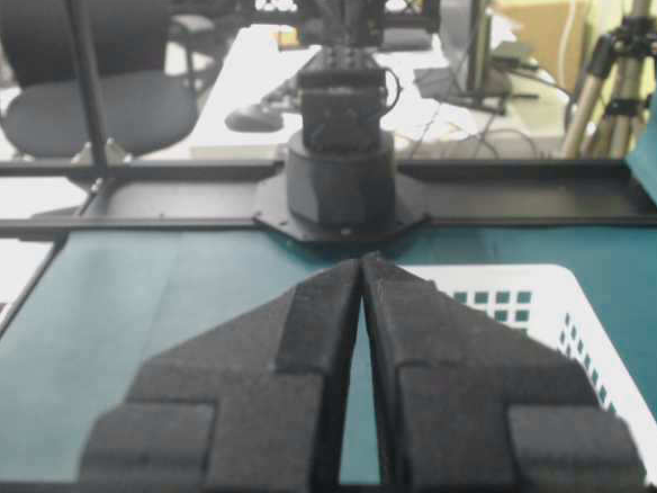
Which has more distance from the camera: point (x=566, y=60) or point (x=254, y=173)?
point (x=566, y=60)
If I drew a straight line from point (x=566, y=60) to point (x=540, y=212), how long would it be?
around 1.67 m
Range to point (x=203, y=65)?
around 2.85 m
